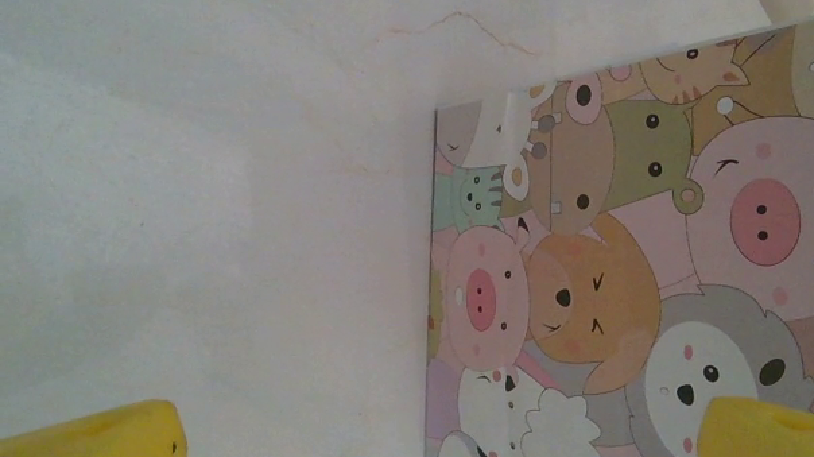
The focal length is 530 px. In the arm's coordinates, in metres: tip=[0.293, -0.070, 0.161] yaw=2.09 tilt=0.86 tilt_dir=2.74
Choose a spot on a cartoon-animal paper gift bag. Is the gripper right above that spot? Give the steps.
Cartoon-animal paper gift bag: pixel (648, 221)
Spot straight below the gripper: (183, 331)
Error right in the image ~ 0.122 m
Error up in the image ~ 0.038 m
Image right, in the arm's axes = (cos(yaw), sin(yaw)) = (cos(2.09), sin(2.09)) = (-0.496, 0.868)
Image up, in the arm's axes = (-sin(yaw), cos(yaw)) = (-0.868, -0.496)
Move = error right * image right + error up * image up = 0.122 * (-0.496, 0.868) + 0.038 * (-0.868, -0.496) = (-0.093, 0.087) m
Goal = tip + move = (0.293, -0.070) + (-0.093, 0.087) = (0.200, 0.017) m
Distance to move = sqrt((-0.093)**2 + 0.087**2) = 0.127 m
Lined up (within 0.02 m)? 0.127 >= 0.02, so no
